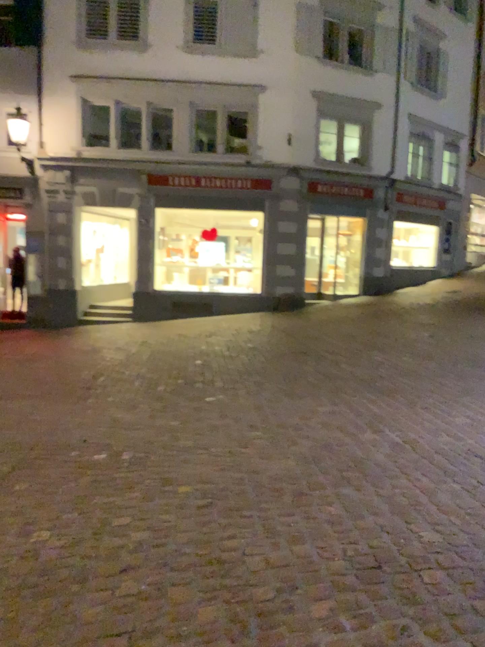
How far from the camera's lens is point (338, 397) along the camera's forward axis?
471 centimetres

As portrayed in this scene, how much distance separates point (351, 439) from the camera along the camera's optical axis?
3633 millimetres

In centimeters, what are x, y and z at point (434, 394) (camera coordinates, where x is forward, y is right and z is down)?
(451, 161, 65)

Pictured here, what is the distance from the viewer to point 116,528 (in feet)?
8.65

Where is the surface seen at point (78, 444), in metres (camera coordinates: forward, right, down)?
(3.99, -1.21, 0.95)

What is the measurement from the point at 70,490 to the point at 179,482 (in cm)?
64

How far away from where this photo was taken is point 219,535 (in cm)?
247

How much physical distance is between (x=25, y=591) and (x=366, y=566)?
4.49 ft

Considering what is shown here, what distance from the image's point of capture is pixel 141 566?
7.48ft

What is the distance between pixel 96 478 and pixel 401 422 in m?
2.14

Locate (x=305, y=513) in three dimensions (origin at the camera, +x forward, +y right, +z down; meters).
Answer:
(2.63, 0.31, 0.96)

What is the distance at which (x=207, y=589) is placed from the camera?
2080mm

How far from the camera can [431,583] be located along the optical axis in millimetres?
1985

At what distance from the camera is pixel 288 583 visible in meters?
2.06

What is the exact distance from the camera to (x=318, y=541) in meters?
2.35

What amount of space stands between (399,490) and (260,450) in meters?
1.06
